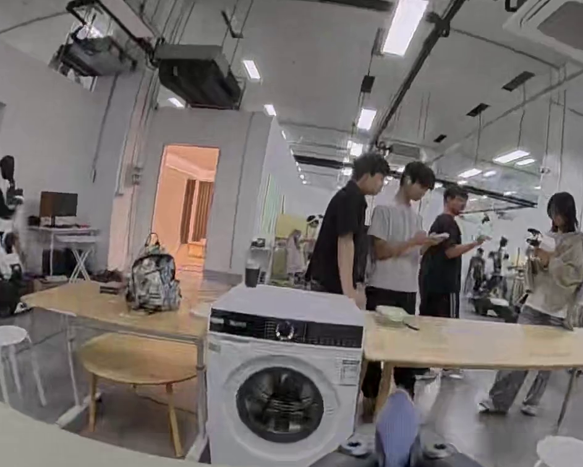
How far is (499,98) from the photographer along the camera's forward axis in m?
7.15

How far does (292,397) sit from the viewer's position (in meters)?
1.28

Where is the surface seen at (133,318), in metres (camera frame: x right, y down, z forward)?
(-0.682, 0.326, 1.390)

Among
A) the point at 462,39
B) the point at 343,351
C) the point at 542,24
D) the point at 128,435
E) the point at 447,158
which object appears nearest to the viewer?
the point at 343,351

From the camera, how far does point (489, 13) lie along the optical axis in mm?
4311

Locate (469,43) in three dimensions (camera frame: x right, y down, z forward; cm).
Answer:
(302.8, -369.0, 541.5)

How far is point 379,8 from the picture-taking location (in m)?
3.27

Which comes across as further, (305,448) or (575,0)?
(575,0)

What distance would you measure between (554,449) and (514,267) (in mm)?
5419

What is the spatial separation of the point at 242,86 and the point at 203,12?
1789mm

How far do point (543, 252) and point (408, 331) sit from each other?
3.958ft

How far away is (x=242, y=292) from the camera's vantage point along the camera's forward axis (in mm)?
1589

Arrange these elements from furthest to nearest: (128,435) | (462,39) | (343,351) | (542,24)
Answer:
(462,39) → (542,24) → (128,435) → (343,351)

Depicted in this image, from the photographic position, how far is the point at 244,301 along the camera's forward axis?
4.596ft

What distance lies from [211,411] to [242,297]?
0.49 metres

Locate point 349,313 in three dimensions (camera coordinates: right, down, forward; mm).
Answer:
(234, 328, 1411)

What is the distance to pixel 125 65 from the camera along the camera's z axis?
5213 millimetres

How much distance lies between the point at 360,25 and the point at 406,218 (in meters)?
5.58

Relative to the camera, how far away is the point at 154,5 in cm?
527.2

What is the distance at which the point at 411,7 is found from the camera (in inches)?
111.47

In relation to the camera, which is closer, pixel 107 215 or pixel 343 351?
pixel 343 351

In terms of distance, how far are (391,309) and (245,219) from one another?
4.80 meters
